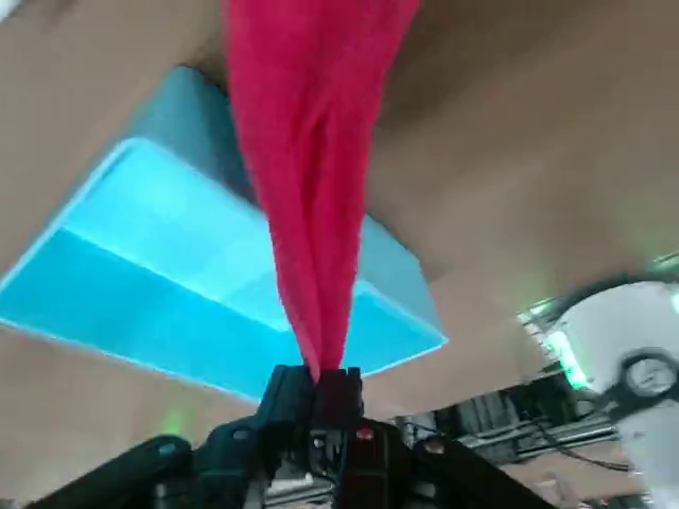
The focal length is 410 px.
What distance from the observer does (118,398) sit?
2.346ft

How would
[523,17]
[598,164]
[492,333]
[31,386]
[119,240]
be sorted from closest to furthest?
[523,17] < [598,164] < [119,240] < [492,333] < [31,386]

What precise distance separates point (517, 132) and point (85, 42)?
0.318 m

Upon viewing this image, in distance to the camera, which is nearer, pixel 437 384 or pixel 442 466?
pixel 442 466

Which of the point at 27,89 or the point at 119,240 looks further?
the point at 119,240

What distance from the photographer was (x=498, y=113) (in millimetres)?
320

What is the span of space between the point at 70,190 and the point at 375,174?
0.264 m

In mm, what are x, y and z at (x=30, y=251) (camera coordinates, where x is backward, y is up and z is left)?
(-263, 5, 202)

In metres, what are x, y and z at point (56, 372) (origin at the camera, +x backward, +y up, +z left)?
(-0.624, -0.175, 0.439)

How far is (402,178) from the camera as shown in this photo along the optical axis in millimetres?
365

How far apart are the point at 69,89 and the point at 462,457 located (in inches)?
13.16

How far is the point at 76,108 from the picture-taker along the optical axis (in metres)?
0.296

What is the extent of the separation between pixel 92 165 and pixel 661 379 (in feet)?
1.944

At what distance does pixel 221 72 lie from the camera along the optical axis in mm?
281

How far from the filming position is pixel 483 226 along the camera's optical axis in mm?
420

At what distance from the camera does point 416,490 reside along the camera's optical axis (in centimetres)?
9.4

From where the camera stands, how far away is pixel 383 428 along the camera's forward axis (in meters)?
0.105

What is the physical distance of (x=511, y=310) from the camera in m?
0.553

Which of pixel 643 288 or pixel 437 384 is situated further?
pixel 437 384

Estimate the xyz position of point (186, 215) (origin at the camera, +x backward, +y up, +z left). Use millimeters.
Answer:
(-380, 40, 145)

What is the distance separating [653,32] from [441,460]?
331 mm

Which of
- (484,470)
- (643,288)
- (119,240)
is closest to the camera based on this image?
(484,470)

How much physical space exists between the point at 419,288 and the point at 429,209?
0.257 ft
